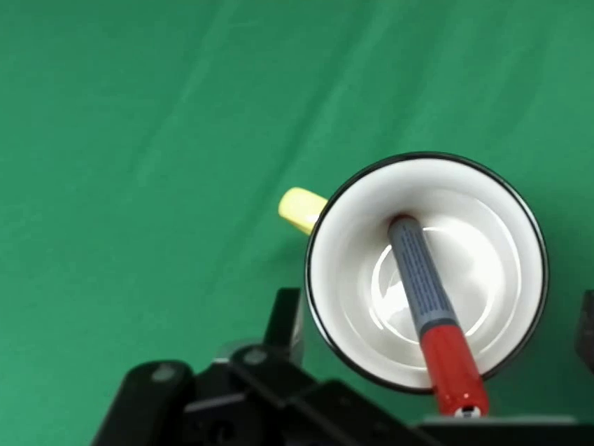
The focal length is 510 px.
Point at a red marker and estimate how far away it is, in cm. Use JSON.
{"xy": [453, 365], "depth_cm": 16.8}
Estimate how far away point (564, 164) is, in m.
0.282
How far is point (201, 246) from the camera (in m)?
0.320
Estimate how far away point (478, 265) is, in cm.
22.6
